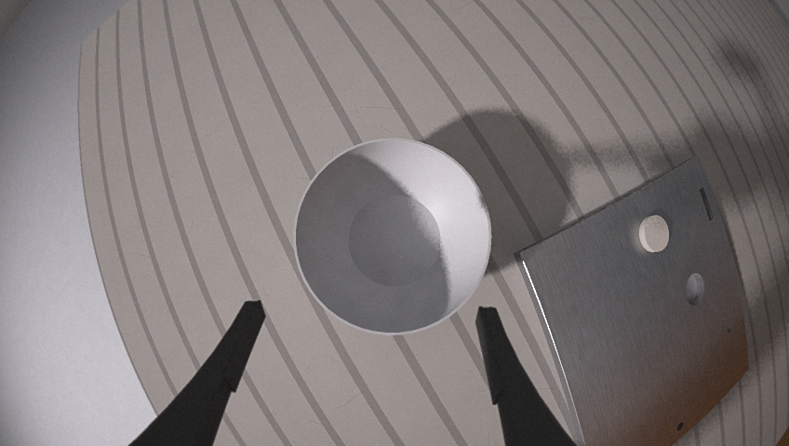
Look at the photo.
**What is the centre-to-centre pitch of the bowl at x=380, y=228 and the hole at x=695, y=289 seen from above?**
23 centimeters

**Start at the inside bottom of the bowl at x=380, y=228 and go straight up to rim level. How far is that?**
4 centimeters

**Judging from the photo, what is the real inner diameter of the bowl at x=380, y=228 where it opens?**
10 centimeters

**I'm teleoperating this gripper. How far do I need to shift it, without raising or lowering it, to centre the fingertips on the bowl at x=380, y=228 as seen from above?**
3 centimeters

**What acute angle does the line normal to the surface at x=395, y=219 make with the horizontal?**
90 degrees

